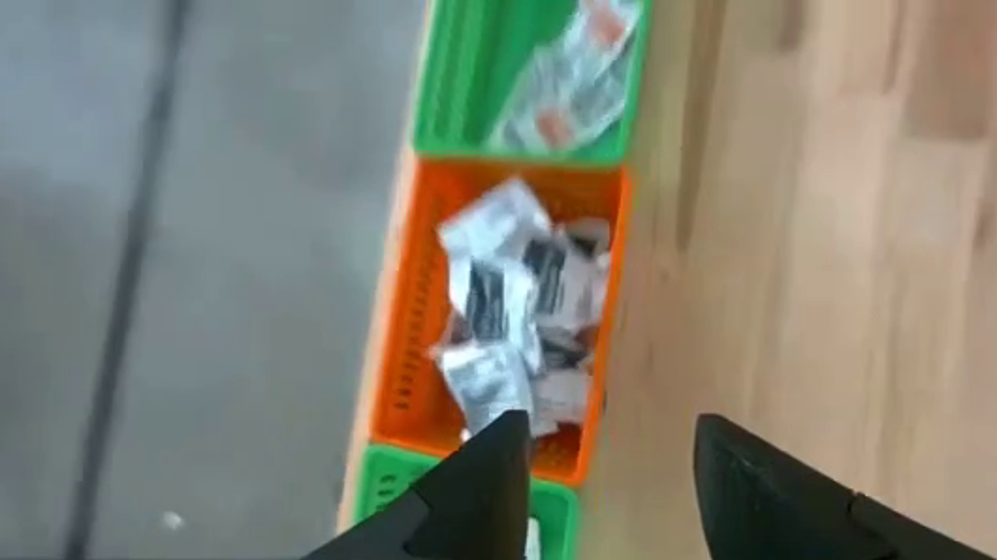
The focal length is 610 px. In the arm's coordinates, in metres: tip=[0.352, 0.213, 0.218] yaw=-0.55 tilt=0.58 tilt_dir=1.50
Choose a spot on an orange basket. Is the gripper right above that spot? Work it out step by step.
Orange basket: pixel (505, 311)
Where the gripper would land: (711, 445)
Offset right in the image: about -0.084 m
Offset up in the image: about 0.060 m
Image right, in the arm's axes = (cos(yaw), sin(yaw)) = (cos(-0.55), sin(-0.55)) = (0.853, -0.523)
Image up, in the arm's axes = (-sin(yaw), cos(yaw)) = (0.523, 0.853)
Move = offset right * image right + offset up * image up = -0.084 * (0.853, -0.523) + 0.060 * (0.523, 0.853) = (-0.040, 0.095) m
Target = tip + move = (0.352, 0.213) + (-0.040, 0.095) = (0.312, 0.308) m
Length of the move = sqrt((-0.040)^2 + 0.095^2) = 0.103 m
Lined up (within 0.02 m)? 0.103 >= 0.02, so no
